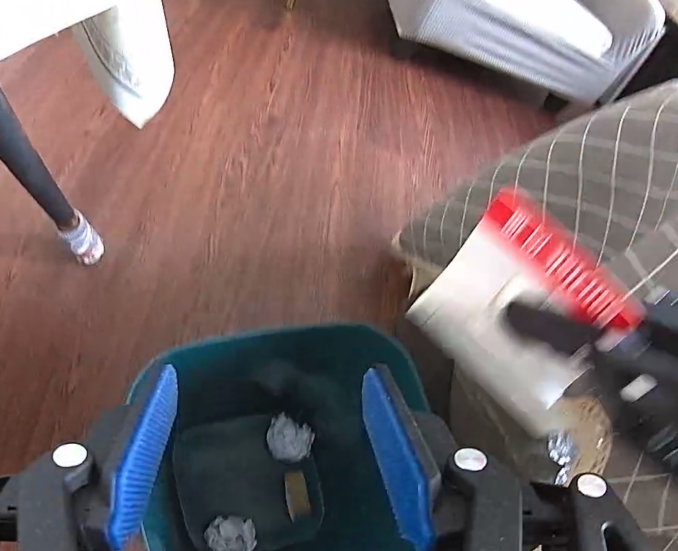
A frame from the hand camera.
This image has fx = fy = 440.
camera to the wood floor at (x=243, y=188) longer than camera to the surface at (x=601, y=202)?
Yes.

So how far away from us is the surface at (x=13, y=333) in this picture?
Approximately 49.1 cm.

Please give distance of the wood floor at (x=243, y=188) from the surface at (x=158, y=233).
Approximately 16.8 cm.

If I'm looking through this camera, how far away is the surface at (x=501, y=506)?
Approximately 6.6 cm.

